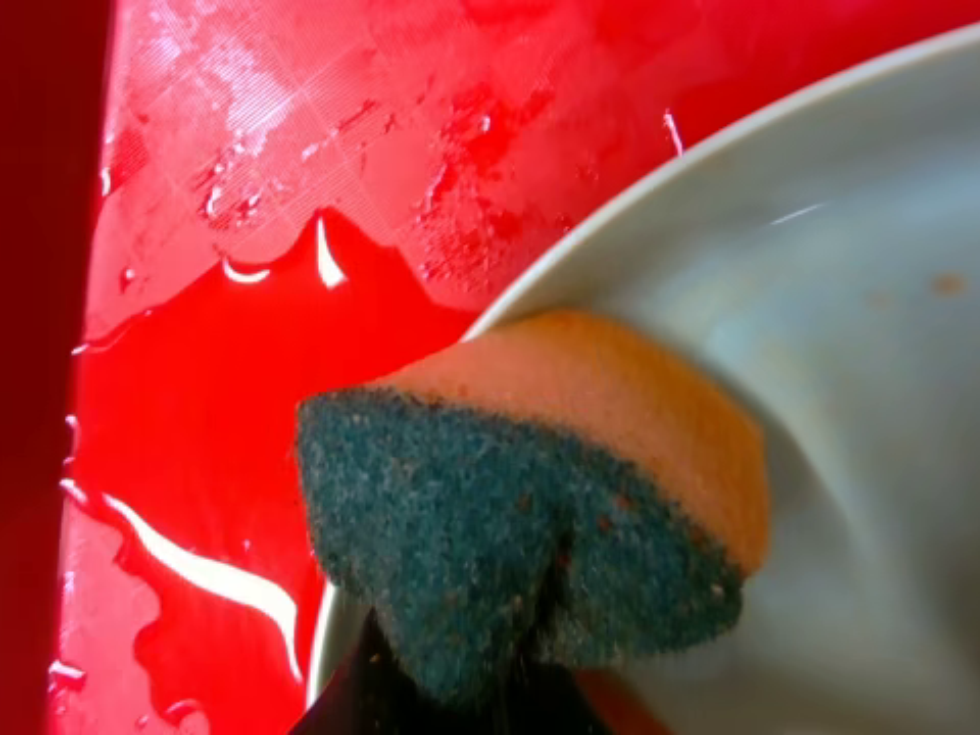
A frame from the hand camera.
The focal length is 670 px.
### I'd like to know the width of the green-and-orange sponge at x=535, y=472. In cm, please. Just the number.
3.9

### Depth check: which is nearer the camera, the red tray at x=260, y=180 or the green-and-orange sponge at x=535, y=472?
green-and-orange sponge

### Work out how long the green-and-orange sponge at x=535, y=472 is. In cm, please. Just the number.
5.5

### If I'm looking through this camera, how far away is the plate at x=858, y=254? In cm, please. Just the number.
8.0

